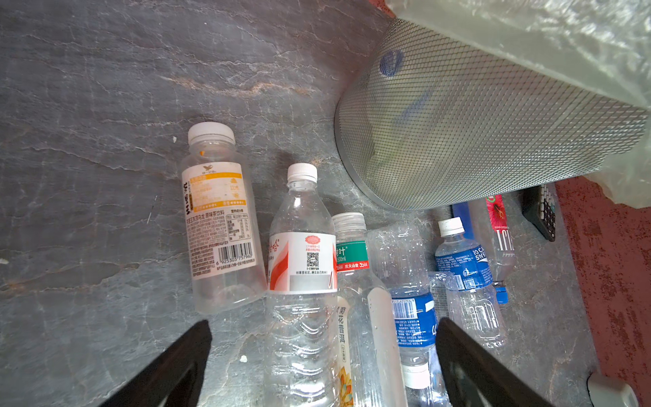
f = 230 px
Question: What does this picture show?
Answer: Several plastic bottles with caps lie on a grey, marble-patterned surface near a mesh bin with a plastic liner, with dark gripper fingers at the bottom edge.

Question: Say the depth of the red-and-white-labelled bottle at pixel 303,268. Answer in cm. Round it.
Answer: 20 centimeters

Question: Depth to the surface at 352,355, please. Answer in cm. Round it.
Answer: 21 centimeters

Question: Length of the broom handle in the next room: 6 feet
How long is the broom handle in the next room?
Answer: 6 feet

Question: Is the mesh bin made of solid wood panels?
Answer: No, its side is a silvery mesh rather than solid wood.

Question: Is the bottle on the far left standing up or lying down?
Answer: It is lying on its side on the grey floor.

